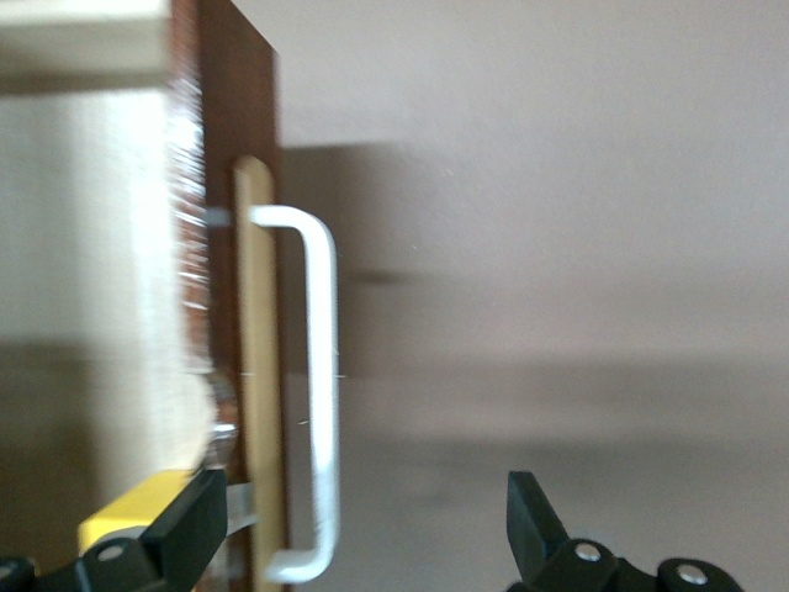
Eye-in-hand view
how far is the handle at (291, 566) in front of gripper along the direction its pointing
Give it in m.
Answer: 0.035 meters
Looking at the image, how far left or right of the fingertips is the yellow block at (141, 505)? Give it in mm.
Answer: left by 83 millimeters
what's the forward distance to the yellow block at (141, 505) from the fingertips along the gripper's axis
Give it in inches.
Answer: 0.3 inches
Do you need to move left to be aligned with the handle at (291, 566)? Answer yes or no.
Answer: yes
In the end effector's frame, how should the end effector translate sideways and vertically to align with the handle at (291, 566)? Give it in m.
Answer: left by 0.036 meters, down by 0.055 meters
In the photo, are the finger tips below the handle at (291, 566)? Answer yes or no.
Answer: no
